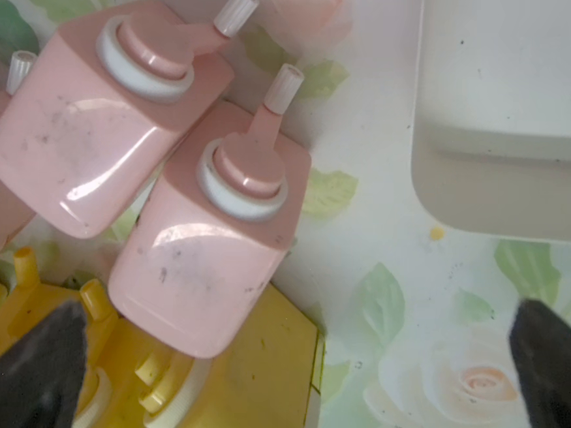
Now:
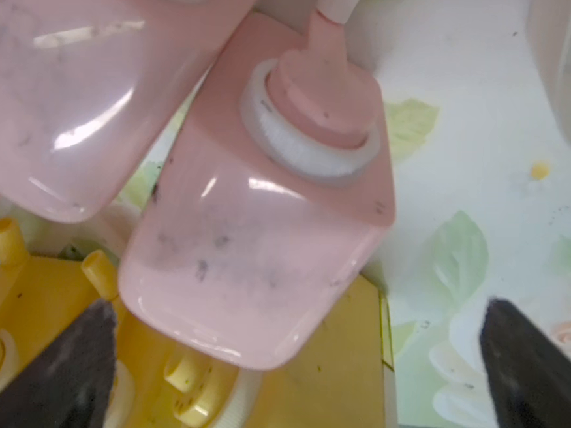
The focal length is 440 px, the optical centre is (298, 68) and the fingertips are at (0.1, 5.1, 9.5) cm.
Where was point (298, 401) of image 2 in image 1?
[232, 397]
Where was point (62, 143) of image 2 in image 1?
[84, 184]
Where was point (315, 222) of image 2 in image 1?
[237, 246]
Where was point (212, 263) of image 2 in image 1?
[170, 270]
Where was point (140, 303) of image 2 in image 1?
[121, 295]
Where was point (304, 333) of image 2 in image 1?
[233, 330]
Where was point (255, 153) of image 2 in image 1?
[201, 198]
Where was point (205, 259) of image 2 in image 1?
[166, 267]
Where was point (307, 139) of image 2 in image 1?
[234, 192]
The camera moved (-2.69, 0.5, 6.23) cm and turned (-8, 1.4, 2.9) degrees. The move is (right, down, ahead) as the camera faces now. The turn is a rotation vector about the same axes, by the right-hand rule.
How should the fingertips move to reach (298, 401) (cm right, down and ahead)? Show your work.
Match in image 1: (232, 397)
Lens distortion: small
Without the rotation = (232, 397) rotated by (8, -1.4, -2.9) degrees = (241, 313)
Shift in y = 313 − 401 = -88 px
Pixels from centre = 313 − 68 = 245 px
Depth = (focal length × move down − pixels from centre × move ahead) / shift = (440 × 0.5 − 245 × 6.23) / (-88) = (220 − 1526.35) / (-88) = -1306.35 / (-88) = 14.8 cm
Right of the camera ≈ 0.0 cm
Down from the camera ≈ 10.4 cm
From the fingertips = (right, down, depth) − fingertips = (0.0, 10.4, 14.8) − (0.1, 5.1, 9.5) = (-0.1, 5.3, 5.3) cm
Between the fingers? no
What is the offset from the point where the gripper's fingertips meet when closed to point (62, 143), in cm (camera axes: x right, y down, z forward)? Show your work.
Match in image 1: (84, 184)
Lens distortion: small
Without the rotation = (84, 184) rotated by (8, -1.4, -2.9) degrees = (81, 132)
Shift in x = 81 − 62 = 19 px
Pixels from centre = 81 − 298 = -217 px
Depth = (focal length × move right − pixels from centre × move ahead) / shift = (440 × (-2.69) − (-217) × 6.23) / 19 = (-1183.6 − (-1351.91)) / 19 = 168.31 / 19 = 8.9 cm
Right of the camera = (x − centre x) × depth / focal length = (62 − 298) × 8.9 / 440 = -4.8 cm
Down from the camera = (y − centre y) × depth / focal length = (143 − 68) × 8.9 / 440 = 1.5 cm
From the fingertips = (right, down, depth) − fingertips = (-4.8, 1.5, 8.9) − (0.1, 5.1, 9.5) = (-4.9, -3.6, -0.6) cm
Between the fingers? no
